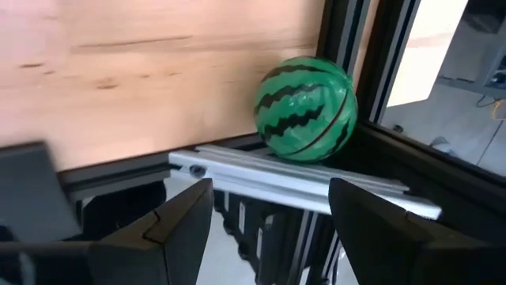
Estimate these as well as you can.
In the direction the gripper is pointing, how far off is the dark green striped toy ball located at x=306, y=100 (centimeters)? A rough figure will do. The dark green striped toy ball located at x=306, y=100 is 3 cm ahead.
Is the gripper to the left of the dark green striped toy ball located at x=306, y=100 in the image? yes
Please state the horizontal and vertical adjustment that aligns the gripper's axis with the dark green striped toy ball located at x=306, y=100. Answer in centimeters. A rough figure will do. The in-plane displacement from the gripper axis to the dark green striped toy ball located at x=306, y=100 amounts to 2 cm to the right and 3 cm up.
